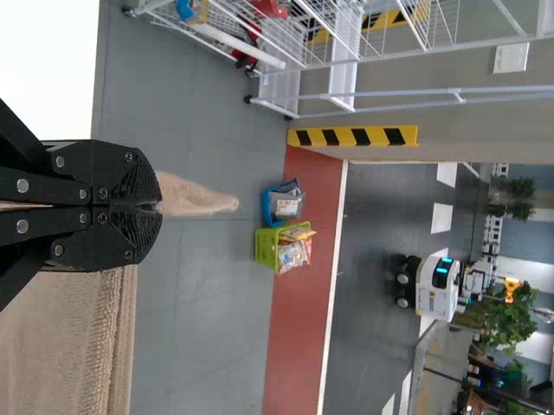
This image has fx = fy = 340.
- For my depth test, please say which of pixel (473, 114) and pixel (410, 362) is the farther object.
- Pixel (410, 362)
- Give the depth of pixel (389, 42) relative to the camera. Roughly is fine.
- ~6 feet
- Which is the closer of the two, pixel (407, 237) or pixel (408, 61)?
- Pixel (408, 61)
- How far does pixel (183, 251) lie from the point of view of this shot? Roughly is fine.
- ~5 feet
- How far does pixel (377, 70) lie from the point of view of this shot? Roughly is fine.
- ~6 feet
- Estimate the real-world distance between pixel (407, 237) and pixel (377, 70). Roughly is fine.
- ~11 feet
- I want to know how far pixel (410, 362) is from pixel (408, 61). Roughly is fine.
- ~17 feet
